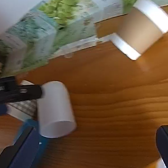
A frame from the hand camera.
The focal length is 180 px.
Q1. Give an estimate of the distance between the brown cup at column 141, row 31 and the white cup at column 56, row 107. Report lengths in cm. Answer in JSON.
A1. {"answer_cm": 17.9}

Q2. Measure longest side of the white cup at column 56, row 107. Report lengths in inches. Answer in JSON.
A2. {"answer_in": 4.0}

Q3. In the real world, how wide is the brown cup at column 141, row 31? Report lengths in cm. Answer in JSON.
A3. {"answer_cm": 5.8}

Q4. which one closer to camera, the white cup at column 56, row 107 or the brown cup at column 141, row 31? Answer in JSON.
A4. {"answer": "brown cup"}

